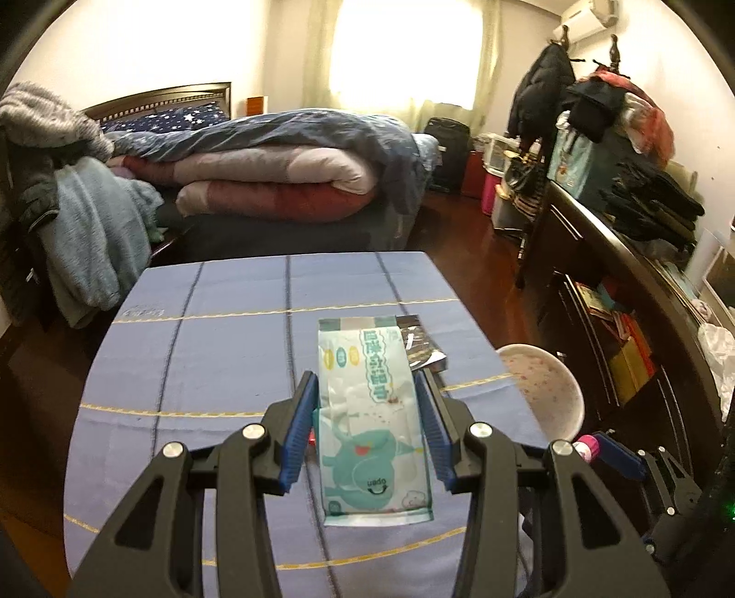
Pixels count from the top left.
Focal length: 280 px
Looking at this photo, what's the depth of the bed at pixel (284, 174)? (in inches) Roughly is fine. 21 in
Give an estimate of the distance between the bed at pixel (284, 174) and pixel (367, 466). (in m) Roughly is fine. 0.59 m
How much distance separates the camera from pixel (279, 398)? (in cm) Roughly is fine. 28 cm
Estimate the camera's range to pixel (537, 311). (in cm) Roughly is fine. 111 cm
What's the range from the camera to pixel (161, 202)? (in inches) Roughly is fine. 23 in
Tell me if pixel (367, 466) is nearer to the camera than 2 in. no
